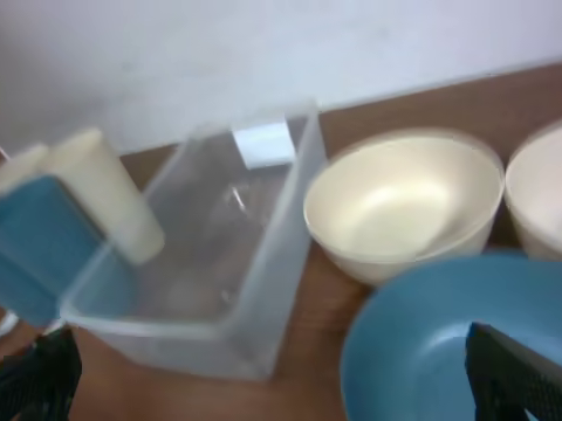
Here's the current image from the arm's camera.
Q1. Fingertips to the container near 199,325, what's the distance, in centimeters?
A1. 20.0 centimeters

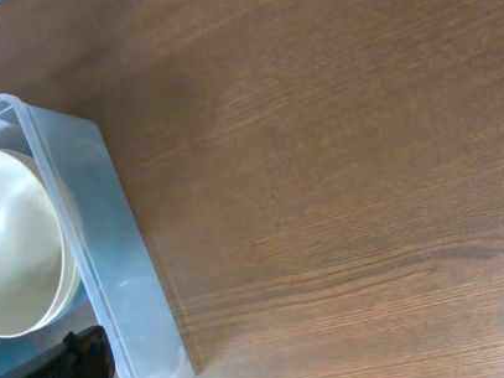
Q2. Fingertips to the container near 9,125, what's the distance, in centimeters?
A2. 37.6 centimeters

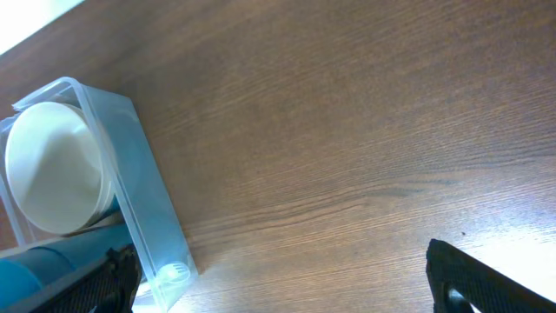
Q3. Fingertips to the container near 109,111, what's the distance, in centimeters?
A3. 35.3 centimeters

